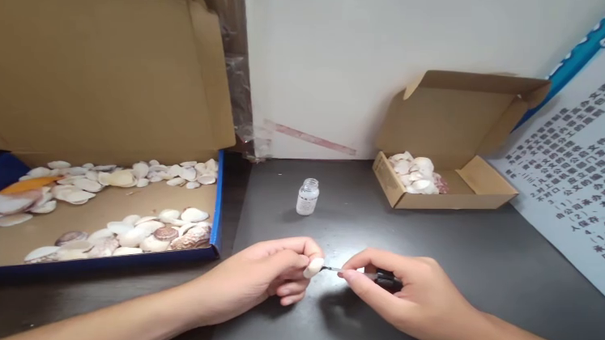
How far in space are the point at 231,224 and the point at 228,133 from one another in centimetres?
16.0

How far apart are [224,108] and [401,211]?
29.7 centimetres

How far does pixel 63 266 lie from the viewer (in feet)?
0.79

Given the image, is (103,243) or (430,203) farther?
(430,203)

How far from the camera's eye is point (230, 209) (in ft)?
1.07

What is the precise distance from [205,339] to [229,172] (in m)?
0.28

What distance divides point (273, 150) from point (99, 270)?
294 millimetres

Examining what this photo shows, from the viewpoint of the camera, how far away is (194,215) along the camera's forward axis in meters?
0.31

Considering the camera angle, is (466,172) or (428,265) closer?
(428,265)

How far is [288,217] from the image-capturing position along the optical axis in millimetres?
323

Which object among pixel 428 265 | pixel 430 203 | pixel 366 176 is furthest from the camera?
pixel 366 176

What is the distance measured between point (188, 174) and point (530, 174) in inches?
19.51

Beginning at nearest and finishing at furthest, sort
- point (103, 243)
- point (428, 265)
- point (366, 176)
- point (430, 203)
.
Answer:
point (428, 265), point (103, 243), point (430, 203), point (366, 176)

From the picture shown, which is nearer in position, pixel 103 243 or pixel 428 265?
pixel 428 265

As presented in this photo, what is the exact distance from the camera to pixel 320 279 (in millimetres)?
246

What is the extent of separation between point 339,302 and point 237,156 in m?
0.32

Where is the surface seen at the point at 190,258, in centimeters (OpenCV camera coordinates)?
(-11.4, 11.9, 24.4)

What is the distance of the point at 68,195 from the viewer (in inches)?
12.35

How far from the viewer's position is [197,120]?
0.36 meters

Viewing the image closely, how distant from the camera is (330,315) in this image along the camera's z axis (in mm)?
210

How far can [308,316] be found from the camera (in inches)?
8.21

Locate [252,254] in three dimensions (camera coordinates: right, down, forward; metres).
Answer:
(-0.042, 0.092, 0.199)

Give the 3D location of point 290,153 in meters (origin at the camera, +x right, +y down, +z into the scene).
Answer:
(-0.019, -0.034, 0.430)
